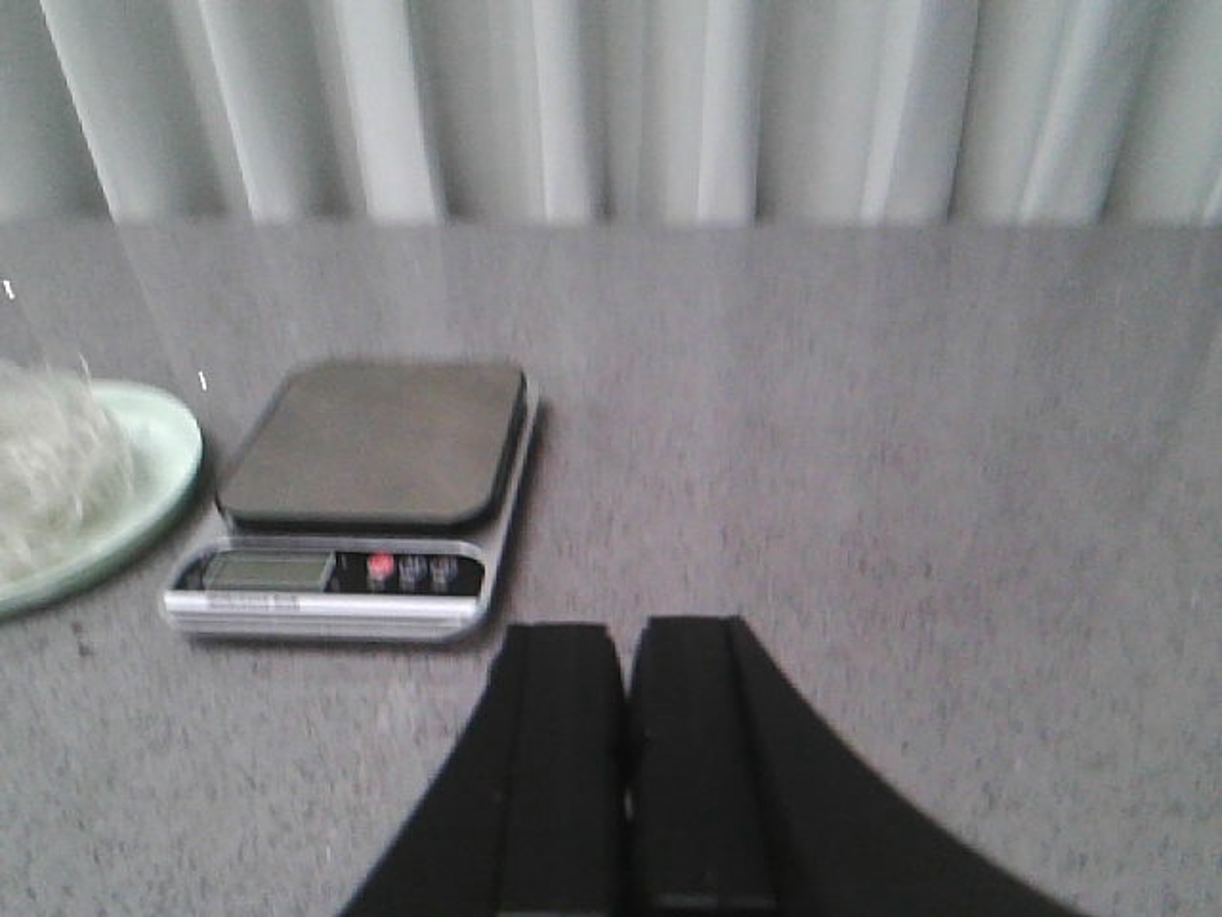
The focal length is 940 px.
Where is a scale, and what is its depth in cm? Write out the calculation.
Pixel: (367, 497)
Edges: (216, 498), (514, 503)
Size in the image = √((514 − 216)² + (503 − 498)²) = 298 px
Actual size ≈ 14.2 cm
Depth = focal length × actual size ÷ size in the image = 940 × 14.2 ÷ 298 = 44.8 cm
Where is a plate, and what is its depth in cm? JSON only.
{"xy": [159, 425], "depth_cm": 54.7}
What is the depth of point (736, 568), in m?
0.453
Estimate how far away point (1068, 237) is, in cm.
73.9
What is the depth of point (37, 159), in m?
0.840
